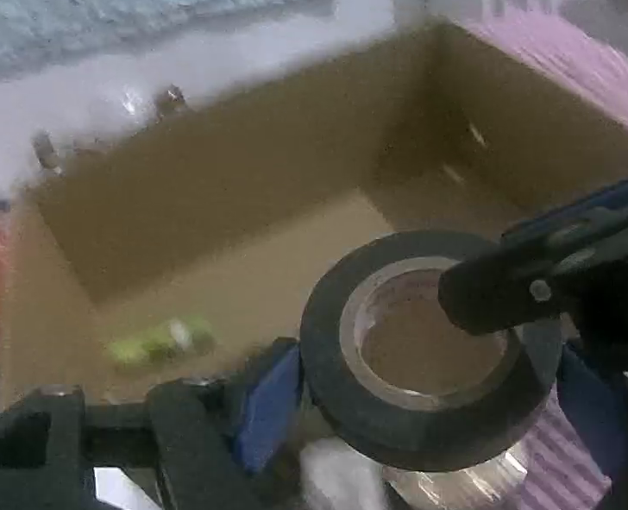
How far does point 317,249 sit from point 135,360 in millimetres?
145

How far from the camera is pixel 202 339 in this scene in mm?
406

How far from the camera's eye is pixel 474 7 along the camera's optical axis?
1.41 m

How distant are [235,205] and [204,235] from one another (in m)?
0.03

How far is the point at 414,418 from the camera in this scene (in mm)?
142

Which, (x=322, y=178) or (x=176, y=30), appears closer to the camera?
(x=322, y=178)

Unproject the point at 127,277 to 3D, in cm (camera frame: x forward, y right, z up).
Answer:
(45.9, -13.6, -1.8)

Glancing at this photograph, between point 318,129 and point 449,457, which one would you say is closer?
point 449,457

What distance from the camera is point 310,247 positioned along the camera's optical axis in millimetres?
447

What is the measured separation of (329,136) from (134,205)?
5.71 inches

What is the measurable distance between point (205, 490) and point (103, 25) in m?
1.46

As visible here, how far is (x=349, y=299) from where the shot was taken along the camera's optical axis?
16.2cm

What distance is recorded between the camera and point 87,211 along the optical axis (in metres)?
0.43

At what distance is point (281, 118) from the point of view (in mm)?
434

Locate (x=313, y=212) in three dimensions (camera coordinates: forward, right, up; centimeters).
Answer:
(47.1, 0.0, 3.0)

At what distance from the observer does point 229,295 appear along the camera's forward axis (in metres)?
0.44

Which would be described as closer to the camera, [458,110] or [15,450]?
[15,450]

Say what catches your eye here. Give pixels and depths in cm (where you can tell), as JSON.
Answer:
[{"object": "gold-lidded jar", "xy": [459, 481]}, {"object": "open cardboard box", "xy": [252, 207], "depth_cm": 46.1}]
